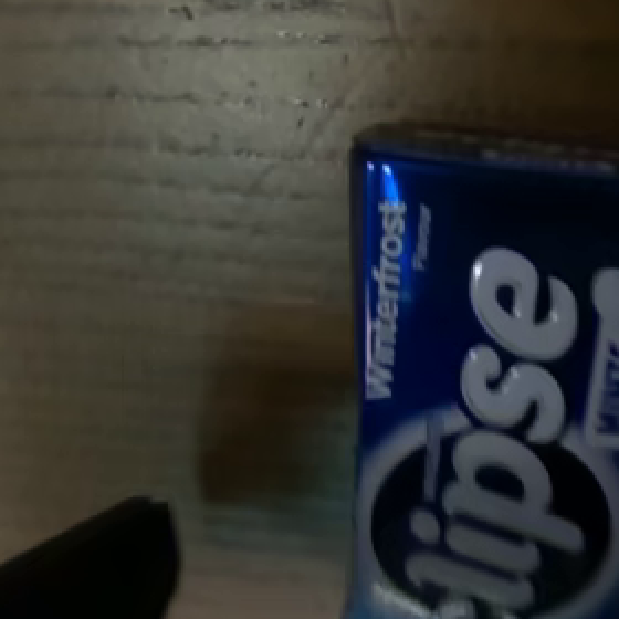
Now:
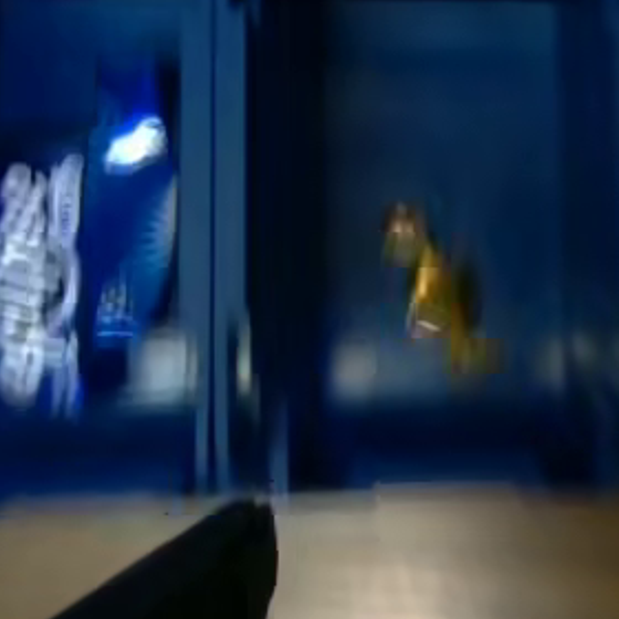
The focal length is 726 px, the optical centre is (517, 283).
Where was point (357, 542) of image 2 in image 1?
out of view
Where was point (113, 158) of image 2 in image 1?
out of view
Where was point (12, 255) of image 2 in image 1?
out of view
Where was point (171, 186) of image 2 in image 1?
out of view
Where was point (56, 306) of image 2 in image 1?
out of view
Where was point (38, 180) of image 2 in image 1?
out of view
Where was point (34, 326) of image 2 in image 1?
out of view
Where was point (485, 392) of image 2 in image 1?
out of view
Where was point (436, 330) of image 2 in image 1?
out of view
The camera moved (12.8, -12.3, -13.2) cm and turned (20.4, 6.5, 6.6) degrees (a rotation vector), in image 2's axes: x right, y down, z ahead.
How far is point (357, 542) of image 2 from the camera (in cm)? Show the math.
In image 1: out of view, so can't triangulate
Depth ≈ 23.4 cm
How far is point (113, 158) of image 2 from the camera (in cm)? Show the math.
In image 1: out of view, so can't triangulate
Depth ≈ 20.1 cm
